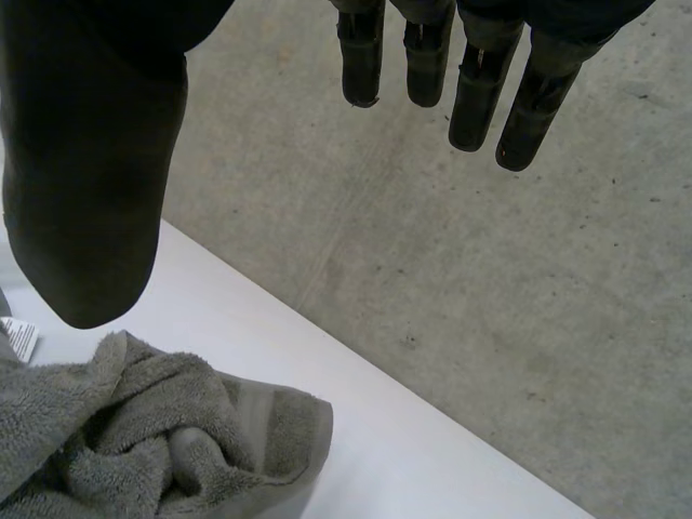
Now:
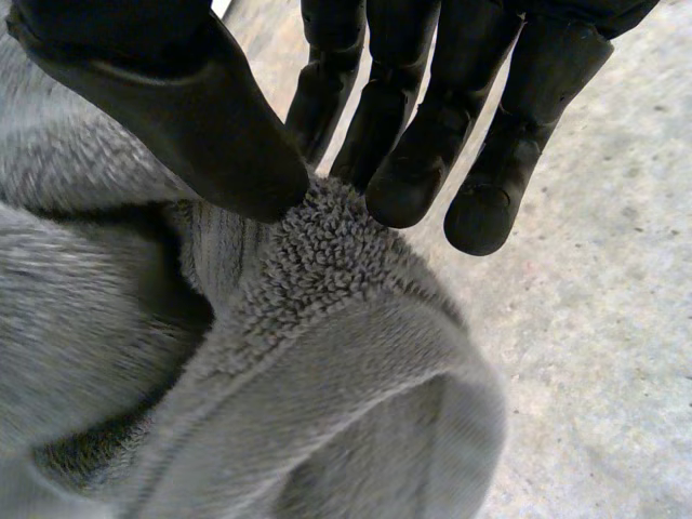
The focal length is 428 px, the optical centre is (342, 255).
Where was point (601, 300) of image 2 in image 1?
[495, 230]
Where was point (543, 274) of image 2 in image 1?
[455, 215]
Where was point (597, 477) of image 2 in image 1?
[499, 351]
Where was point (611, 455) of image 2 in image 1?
[507, 335]
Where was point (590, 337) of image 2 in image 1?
[490, 257]
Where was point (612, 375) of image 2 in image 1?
[505, 281]
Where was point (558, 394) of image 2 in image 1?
[471, 299]
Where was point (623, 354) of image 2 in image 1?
[511, 265]
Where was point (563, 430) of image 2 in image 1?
[476, 324]
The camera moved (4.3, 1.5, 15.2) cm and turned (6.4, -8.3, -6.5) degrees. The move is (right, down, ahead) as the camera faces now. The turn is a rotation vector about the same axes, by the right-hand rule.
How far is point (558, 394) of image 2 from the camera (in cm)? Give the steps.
Match in image 1: (471, 299)
Lens distortion: small
Corrected for the turn = (471, 299) rotated by (-6.4, 8.3, 6.5) degrees = (536, 371)
Shift in y = 371 - 394 = -23 px
Pixels from centre = 371 - 255 = 116 px
Depth = (focal length * move down - pixels from centre * move ahead) / shift = (428 * 1.5 - 116 * 15.2) / (-23) = (642 - 1763.2) / (-23) = -1121.2 / (-23) = 48.7 cm
